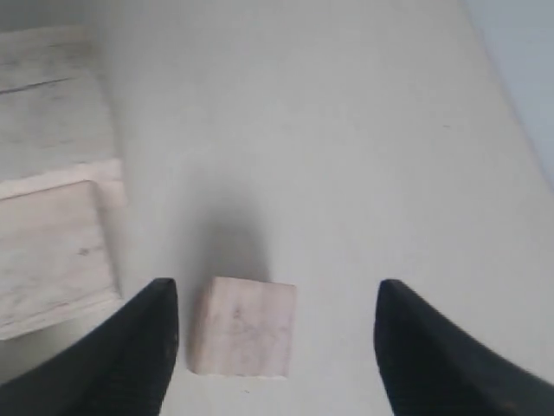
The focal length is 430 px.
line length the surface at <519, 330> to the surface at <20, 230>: 355 millimeters
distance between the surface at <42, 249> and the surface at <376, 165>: 245 millimeters
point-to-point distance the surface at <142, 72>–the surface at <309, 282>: 195 millimeters
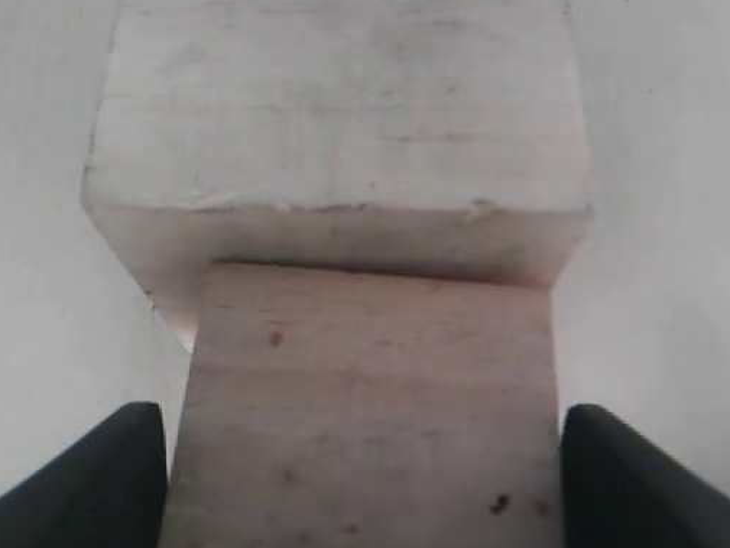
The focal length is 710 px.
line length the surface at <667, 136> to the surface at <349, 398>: 148 millimeters
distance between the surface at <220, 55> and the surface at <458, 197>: 47 millimeters
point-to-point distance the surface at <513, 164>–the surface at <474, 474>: 47 millimeters
